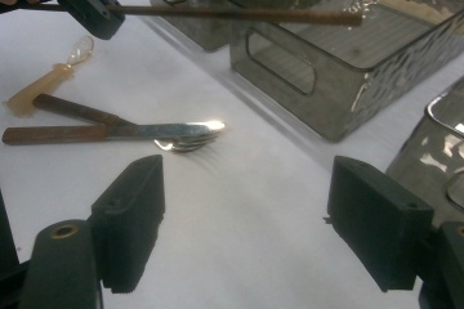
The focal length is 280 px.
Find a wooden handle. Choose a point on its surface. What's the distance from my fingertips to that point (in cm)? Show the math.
Where the fingertips would meet: pixel (243, 171), depth ≈ 11.2 cm
Wooden handle: pixel (92, 133), depth ≈ 25.0 cm
Forward = object depth - fingertip depth = 25.0 - 11.2 = 13.8 cm
Right of the fingertips ≈ -12.4 cm
Down from the fingertips ≈ -2.6 cm
Total distance = √(forward² + right² + down²) = √(13.8² + (-12.4)² + (-2.6)²) = 18.7 cm
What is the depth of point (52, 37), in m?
0.37
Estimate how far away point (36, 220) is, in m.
0.21
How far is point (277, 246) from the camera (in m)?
0.19
